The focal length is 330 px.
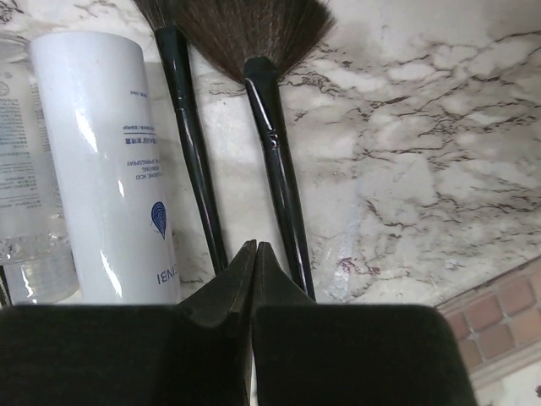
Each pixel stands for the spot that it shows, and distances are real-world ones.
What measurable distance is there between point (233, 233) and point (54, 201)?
0.086m

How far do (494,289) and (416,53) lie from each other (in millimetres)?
139

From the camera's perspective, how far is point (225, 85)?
0.171 meters

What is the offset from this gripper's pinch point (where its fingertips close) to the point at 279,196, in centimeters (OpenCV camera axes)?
(1.0, -2.4, 2.1)

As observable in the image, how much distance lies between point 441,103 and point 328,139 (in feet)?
0.213

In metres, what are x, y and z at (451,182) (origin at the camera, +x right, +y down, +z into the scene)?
(0.100, -0.014, 0.184)

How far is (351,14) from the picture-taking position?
169 mm

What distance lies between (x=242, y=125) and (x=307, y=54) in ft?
0.164

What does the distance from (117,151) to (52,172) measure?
1.38 inches

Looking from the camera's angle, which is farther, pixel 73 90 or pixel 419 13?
pixel 419 13

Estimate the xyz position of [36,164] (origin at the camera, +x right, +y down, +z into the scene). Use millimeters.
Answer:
(-102, -18, 141)

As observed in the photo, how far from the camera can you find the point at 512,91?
17.9cm

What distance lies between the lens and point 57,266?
15.6 cm

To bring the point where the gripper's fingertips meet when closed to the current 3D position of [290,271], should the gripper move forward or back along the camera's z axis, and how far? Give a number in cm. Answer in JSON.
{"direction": "forward", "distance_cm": 2.9}

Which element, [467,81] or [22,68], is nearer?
[22,68]

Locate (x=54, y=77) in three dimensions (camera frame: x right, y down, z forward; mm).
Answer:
(-86, -51, 129)

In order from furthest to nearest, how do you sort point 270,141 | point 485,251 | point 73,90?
point 485,251
point 270,141
point 73,90

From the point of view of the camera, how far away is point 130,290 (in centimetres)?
14.3

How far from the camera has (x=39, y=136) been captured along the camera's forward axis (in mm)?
141

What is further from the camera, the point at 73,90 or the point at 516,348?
the point at 516,348

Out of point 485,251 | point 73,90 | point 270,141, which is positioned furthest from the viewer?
point 485,251

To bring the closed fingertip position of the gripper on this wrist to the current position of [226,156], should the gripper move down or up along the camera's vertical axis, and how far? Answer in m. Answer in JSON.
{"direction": "up", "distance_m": 0.046}

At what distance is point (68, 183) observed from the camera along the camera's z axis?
0.137 metres

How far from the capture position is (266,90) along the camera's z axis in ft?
0.541

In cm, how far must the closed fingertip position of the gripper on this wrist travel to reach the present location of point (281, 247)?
3.8

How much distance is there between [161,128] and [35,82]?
0.055 m

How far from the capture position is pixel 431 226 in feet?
0.615
